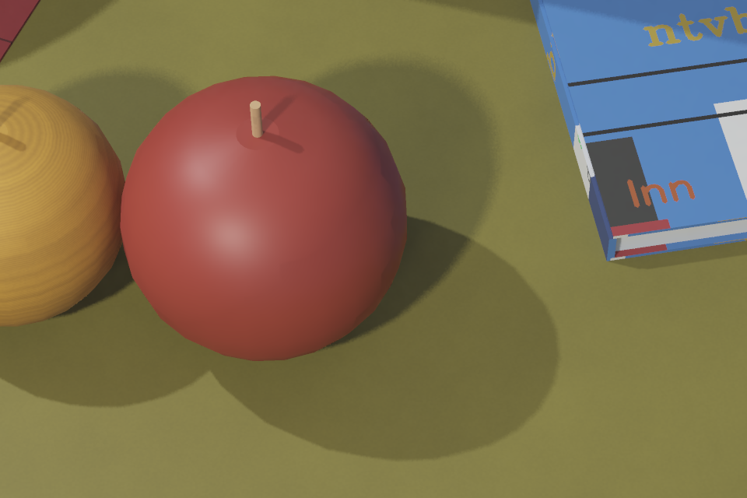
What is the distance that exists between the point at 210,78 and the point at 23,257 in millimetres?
107

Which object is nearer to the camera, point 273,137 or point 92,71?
point 273,137

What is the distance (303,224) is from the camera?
52.4cm

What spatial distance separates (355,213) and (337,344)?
0.176 ft

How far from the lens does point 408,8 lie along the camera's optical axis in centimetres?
64.2

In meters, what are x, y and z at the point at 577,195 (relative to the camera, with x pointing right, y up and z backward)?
(0.054, 0.014, -0.601)

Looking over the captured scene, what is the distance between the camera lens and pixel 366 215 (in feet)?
1.749

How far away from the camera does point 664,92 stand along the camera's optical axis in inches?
23.97

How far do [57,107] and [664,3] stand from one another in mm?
176

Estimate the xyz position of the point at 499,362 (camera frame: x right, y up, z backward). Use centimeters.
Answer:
(3.1, -2.8, -56.9)

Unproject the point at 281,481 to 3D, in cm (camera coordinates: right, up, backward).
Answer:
(-2.2, -5.6, -54.9)

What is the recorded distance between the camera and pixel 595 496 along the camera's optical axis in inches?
21.49

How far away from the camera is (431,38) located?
2.084 feet

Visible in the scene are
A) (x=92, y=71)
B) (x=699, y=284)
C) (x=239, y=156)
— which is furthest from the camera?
(x=92, y=71)

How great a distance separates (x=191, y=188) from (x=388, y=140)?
0.098 metres

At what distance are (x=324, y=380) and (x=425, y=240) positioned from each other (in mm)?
51

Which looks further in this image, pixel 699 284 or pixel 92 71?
pixel 92 71

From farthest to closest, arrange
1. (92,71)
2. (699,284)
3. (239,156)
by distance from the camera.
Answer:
(92,71), (699,284), (239,156)

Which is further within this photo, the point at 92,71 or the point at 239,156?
the point at 92,71

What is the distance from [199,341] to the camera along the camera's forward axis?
547 mm

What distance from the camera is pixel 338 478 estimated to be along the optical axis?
550mm

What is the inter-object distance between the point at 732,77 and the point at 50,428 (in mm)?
204

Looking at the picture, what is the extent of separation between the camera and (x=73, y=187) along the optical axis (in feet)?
1.785
